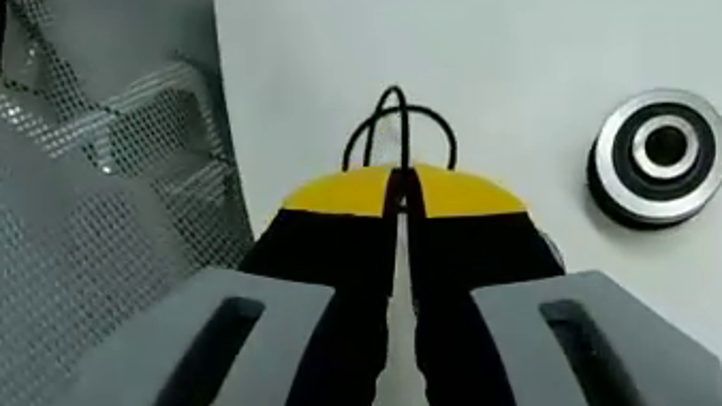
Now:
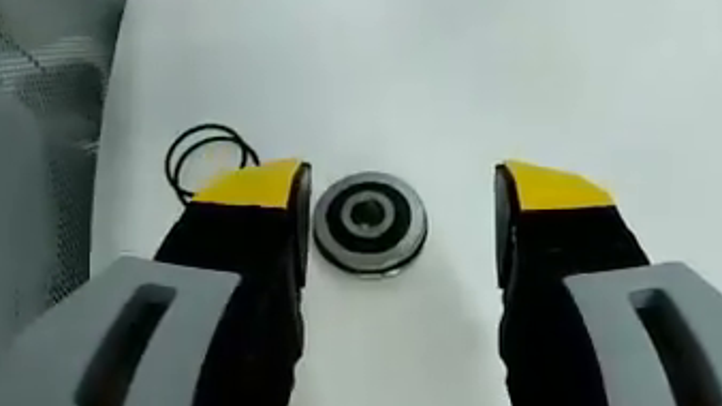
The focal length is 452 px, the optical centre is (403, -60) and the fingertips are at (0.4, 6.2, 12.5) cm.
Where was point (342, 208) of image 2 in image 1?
[633, 140]
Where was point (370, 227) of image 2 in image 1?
[669, 164]
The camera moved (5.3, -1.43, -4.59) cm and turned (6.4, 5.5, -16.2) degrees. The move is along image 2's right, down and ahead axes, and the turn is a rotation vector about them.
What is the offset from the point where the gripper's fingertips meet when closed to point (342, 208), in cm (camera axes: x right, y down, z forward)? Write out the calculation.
Same point in image 1: (633, 140)
Lens distortion: too large to triangulate
Depth by eye ≈ 14.5 cm
Right of the camera ≈ -2.2 cm
Down from the camera ≈ 9.9 cm
Offset = (right, down, depth) - fingertips = (-2.2, 9.9, 14.5) - (0.4, 6.2, 12.5) = (-2.6, 3.7, 2.0) cm
Between the fingers? no
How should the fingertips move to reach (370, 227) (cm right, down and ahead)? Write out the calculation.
Same point in image 1: (669, 164)
Lens distortion: too large to triangulate
Depth by eye ≈ 13.9 cm
Right of the camera ≈ -1.2 cm
Down from the camera ≈ 10.3 cm
Offset = (right, down, depth) - fingertips = (-1.2, 10.3, 13.9) - (0.4, 6.2, 12.5) = (-1.6, 4.1, 1.4) cm
Between the fingers? no
